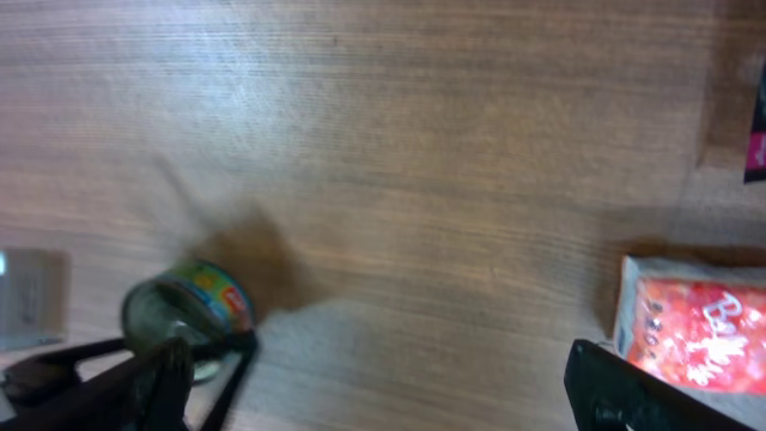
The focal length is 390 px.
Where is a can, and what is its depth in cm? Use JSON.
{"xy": [189, 304], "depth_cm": 21.8}
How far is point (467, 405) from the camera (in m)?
0.235
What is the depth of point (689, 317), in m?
0.158
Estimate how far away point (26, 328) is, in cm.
16.2
